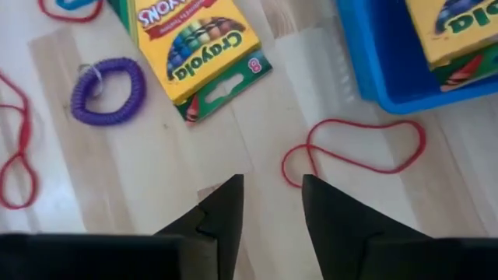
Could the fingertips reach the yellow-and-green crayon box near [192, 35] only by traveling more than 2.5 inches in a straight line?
Yes
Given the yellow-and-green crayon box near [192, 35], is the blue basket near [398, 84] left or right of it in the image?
Right
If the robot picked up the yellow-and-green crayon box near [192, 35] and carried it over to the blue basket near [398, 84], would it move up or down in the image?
Down
